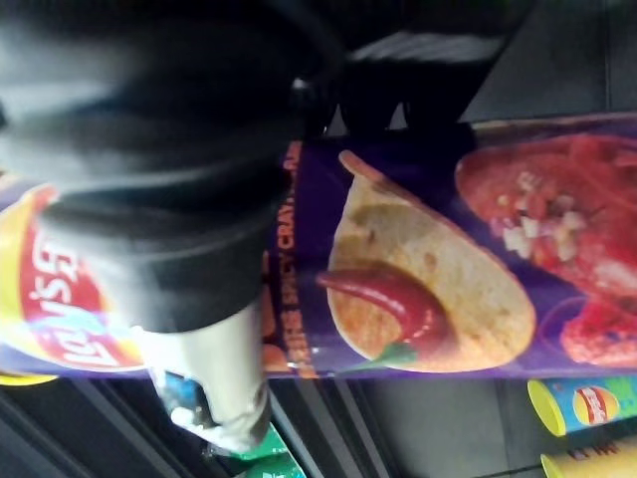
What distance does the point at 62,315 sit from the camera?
79mm

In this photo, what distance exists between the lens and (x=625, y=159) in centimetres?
6.9

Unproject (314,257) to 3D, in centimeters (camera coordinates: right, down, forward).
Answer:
(0.1, 0.2, 7.3)

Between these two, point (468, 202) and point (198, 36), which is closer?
point (198, 36)

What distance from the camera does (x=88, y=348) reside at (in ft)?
0.27

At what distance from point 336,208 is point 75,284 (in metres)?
0.07

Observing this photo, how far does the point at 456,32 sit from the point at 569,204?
0.04 m

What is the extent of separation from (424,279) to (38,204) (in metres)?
0.10

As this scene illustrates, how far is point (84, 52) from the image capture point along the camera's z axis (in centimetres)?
3.7

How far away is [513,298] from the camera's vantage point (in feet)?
0.23

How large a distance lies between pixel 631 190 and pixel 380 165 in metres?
0.06

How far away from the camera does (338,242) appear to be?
73 mm

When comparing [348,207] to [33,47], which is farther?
[348,207]

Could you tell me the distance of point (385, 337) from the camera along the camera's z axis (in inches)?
2.96

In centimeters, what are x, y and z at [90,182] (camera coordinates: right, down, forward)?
(-3.4, -1.1, 4.7)

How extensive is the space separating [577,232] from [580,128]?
0.03 m

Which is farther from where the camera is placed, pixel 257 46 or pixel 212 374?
pixel 212 374

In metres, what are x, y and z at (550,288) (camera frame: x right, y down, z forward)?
(0.056, 0.009, 0.070)

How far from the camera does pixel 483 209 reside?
0.231ft

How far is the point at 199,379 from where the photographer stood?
0.223 ft
